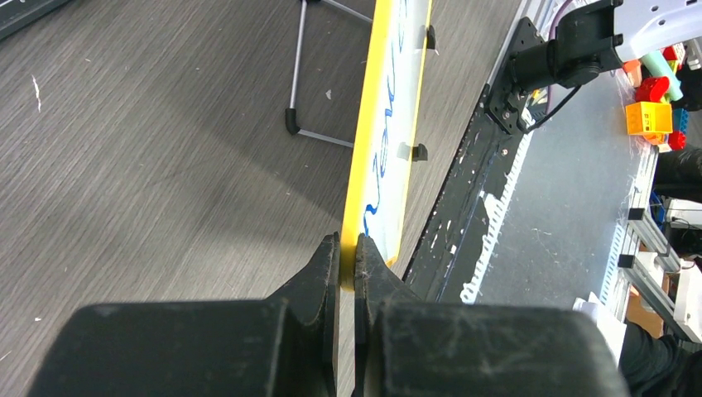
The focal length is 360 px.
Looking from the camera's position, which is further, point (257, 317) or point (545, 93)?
point (545, 93)

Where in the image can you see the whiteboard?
(388, 124)

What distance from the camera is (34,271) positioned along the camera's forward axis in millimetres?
248

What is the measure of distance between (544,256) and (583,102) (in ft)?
1.044

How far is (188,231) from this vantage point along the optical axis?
0.303 m

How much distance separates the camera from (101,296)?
26.9 centimetres

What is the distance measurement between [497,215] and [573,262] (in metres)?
0.231

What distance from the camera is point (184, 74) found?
30.4 centimetres

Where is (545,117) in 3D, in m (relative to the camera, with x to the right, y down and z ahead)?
(0.318, -0.135, 0.579)

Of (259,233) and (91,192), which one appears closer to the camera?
(91,192)

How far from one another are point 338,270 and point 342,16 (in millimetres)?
366

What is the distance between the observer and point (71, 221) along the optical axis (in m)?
0.260

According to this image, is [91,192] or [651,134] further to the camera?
[651,134]

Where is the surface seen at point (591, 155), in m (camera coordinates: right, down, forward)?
(0.466, -0.086, 0.685)

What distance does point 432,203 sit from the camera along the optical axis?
1.502 ft

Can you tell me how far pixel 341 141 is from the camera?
1.260 ft

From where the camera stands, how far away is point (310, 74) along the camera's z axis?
1.211ft

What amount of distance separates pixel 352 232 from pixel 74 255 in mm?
245
